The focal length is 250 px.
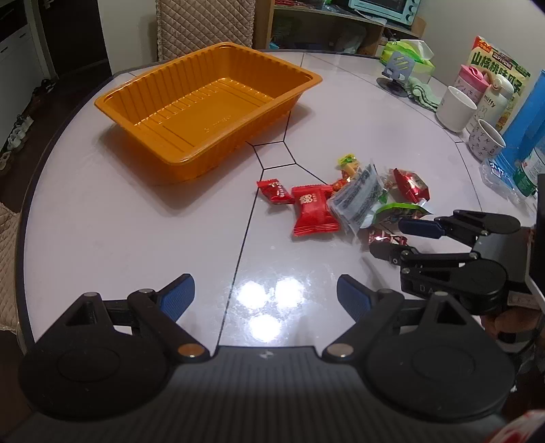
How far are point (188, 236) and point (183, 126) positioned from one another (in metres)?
0.18

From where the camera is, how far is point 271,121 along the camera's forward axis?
36.3cm

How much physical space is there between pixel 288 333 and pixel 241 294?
0.186 feet

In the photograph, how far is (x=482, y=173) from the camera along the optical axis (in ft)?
1.25

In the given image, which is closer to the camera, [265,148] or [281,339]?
[281,339]

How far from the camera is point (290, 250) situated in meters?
0.26

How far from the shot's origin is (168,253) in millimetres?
243

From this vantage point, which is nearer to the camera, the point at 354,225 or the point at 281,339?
the point at 281,339

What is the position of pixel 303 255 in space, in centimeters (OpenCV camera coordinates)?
(3.9, 4.1, 25.8)

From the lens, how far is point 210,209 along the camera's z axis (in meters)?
0.28

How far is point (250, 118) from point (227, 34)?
97.4 centimetres

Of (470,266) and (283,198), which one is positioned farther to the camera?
(283,198)

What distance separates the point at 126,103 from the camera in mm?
310

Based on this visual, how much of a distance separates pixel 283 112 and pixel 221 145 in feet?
0.47

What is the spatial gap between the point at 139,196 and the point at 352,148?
0.991ft

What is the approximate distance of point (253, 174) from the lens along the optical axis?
31.0 centimetres

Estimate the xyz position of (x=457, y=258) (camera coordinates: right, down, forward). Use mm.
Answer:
(151, 34, 156)

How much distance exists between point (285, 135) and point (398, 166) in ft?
0.59

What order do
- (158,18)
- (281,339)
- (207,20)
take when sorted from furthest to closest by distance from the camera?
(207,20), (158,18), (281,339)

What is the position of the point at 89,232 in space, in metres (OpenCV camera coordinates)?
(-0.205, 0.021, 0.243)

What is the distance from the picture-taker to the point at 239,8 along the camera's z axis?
2.715ft

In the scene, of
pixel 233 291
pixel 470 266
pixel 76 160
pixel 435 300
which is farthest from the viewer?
pixel 76 160

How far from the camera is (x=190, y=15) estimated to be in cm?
79.4
